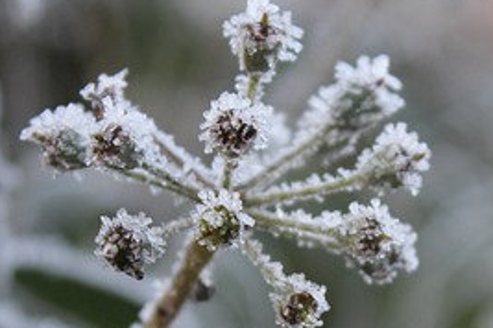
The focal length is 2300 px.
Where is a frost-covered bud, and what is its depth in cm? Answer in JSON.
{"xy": [349, 105], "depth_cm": 26.0}
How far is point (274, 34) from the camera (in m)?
0.248
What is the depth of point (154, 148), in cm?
24.7
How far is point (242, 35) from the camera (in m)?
0.249
